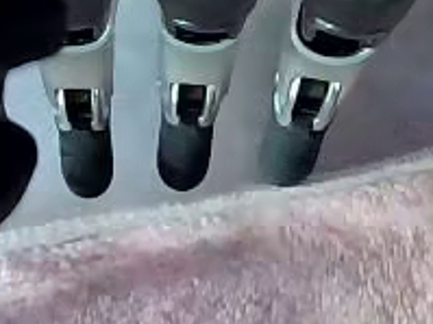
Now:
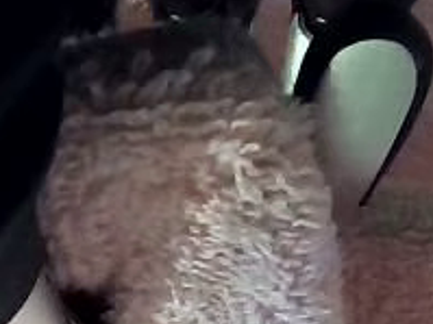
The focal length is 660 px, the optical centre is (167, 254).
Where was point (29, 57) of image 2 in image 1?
on the gripper
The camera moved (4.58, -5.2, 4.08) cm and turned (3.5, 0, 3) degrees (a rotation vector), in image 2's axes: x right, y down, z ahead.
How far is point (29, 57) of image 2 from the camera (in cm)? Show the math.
Match in image 1: it moves with the camera, so can't triangulate
Estimated depth: about 6.0 cm
